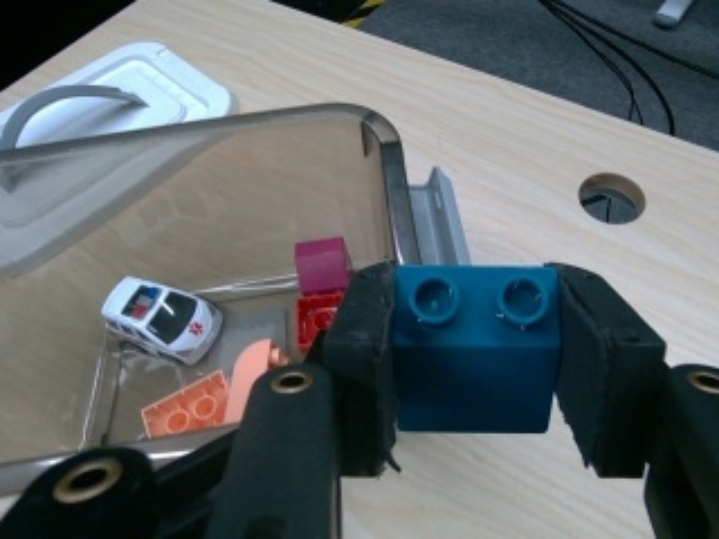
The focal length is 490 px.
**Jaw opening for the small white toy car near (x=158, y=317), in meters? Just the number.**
0.041

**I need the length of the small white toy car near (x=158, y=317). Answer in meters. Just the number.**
0.067

